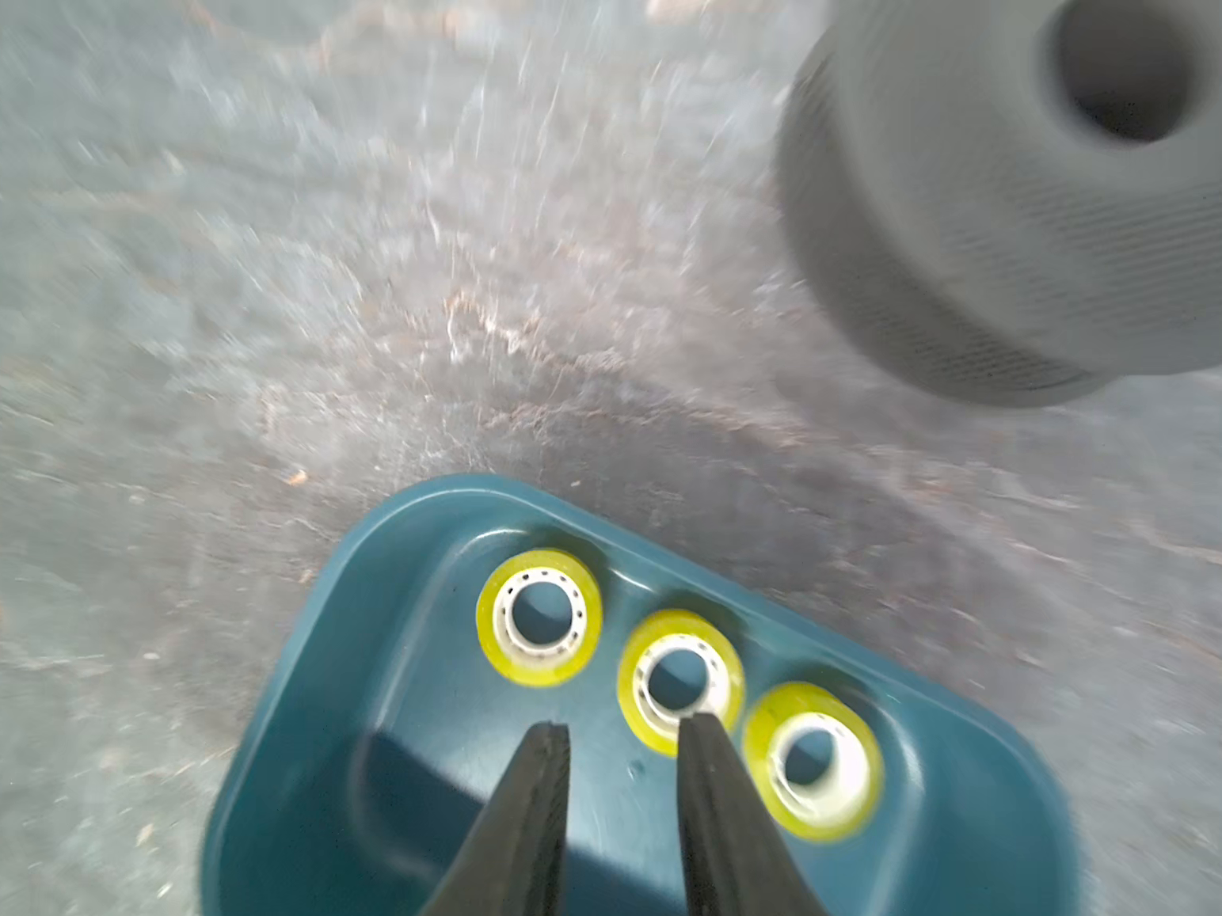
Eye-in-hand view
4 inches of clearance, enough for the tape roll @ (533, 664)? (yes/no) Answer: yes
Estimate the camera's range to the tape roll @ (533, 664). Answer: approximately 8.1 inches
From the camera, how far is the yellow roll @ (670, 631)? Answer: approximately 8.1 inches
